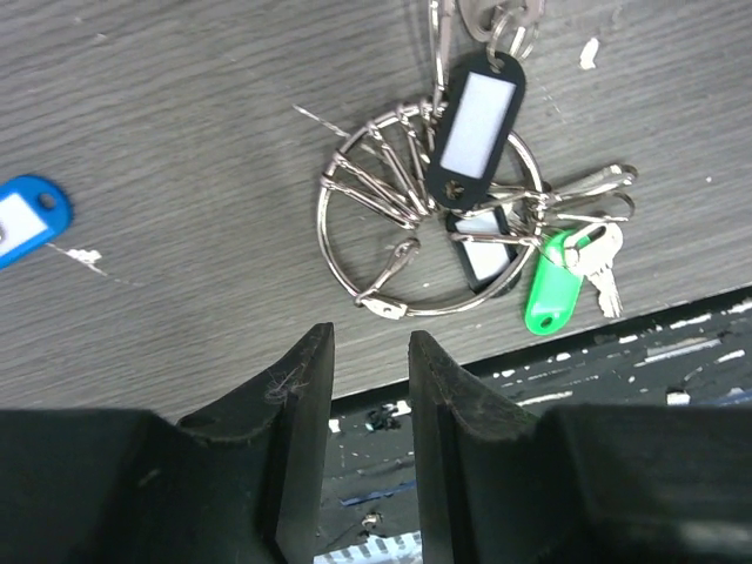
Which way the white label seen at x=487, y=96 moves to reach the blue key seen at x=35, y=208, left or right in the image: left.
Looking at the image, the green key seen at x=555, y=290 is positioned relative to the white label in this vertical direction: down.
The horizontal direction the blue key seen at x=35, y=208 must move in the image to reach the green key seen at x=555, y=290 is right.
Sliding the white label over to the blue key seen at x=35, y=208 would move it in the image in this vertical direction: down.
